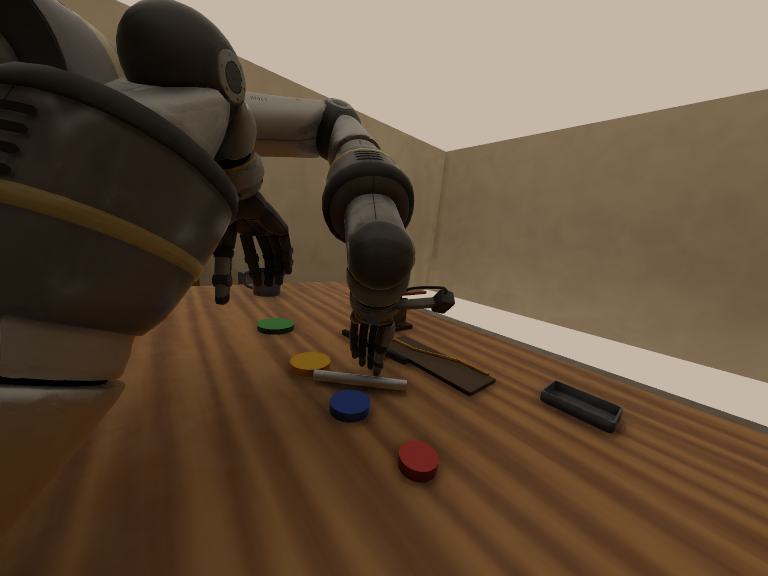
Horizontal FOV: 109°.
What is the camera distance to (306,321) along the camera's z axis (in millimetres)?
674

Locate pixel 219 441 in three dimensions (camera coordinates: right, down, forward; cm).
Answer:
(-16.9, 15.8, 28.3)

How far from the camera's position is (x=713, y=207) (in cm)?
272.1

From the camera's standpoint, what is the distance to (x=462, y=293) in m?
4.925

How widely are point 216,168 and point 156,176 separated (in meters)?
0.035

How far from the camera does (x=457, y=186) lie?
490.4 centimetres

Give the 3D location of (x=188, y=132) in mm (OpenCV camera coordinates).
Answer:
(-120, -95, 168)

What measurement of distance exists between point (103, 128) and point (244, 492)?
0.268 metres

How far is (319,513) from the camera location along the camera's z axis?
221 mm

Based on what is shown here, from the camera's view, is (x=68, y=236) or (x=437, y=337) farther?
(x=437, y=337)

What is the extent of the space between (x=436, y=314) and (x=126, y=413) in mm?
3560

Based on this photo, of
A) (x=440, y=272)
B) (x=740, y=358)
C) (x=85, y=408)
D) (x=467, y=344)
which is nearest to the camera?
(x=85, y=408)

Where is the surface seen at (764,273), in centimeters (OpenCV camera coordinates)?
(348.2, -13.3, 251.4)

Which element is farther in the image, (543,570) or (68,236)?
(543,570)

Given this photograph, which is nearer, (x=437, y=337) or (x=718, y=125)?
(x=437, y=337)

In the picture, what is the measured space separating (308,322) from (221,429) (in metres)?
0.376

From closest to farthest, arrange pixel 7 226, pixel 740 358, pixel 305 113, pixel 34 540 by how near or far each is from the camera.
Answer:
pixel 7 226, pixel 34 540, pixel 305 113, pixel 740 358

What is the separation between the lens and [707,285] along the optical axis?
2773mm

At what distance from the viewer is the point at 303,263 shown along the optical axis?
370.2 centimetres

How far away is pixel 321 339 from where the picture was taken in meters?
0.573

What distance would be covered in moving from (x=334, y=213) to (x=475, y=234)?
471.5 centimetres

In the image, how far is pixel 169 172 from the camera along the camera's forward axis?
140mm

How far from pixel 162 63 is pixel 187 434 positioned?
1.055 feet
